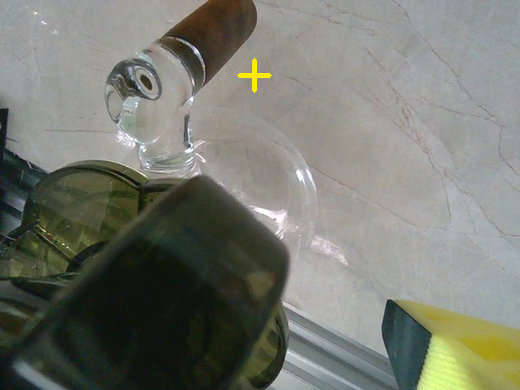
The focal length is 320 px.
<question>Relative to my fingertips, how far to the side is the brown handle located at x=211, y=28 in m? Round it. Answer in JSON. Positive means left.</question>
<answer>{"left_m": 0.02}</answer>
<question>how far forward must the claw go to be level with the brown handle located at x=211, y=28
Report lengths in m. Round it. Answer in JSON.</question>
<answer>{"value_m": 0.06}</answer>
